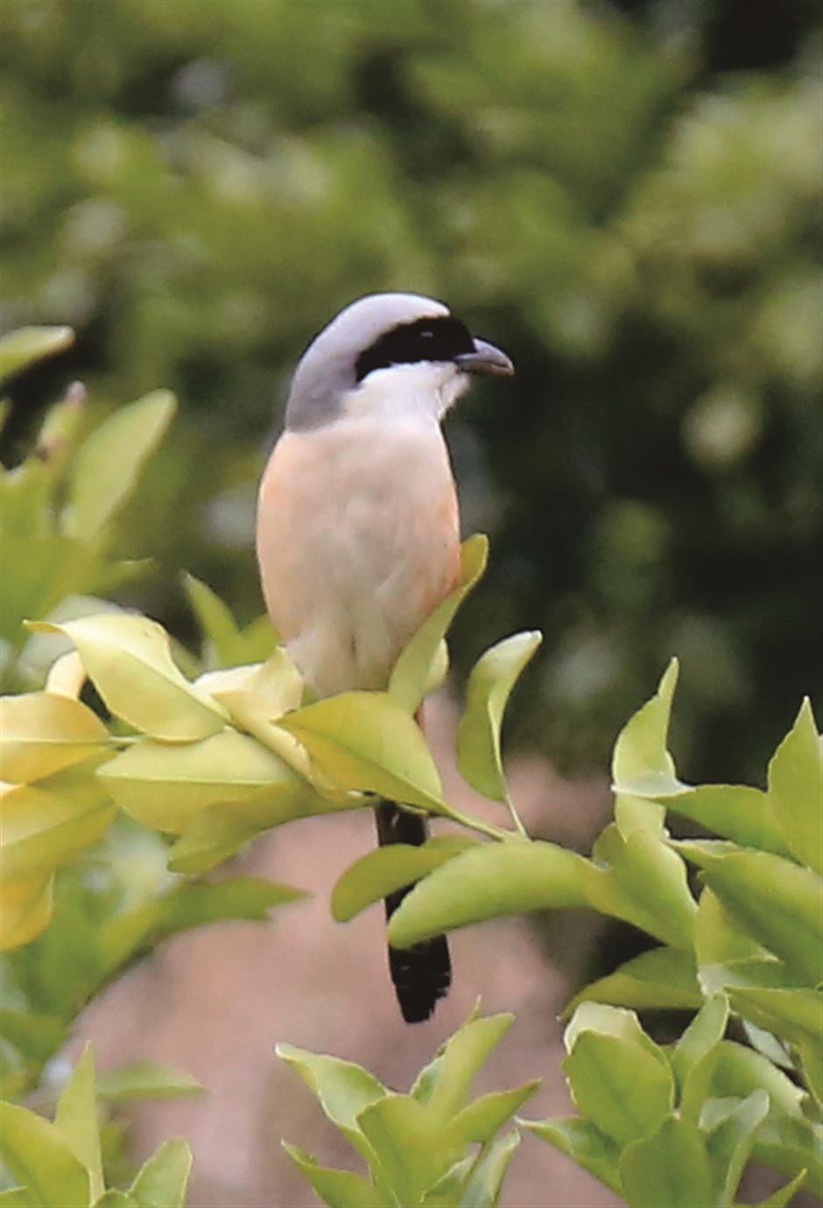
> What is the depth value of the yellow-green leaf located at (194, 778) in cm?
Seen from the camera, the yellow-green leaf located at (194, 778) lies at a depth of 89.3 cm.
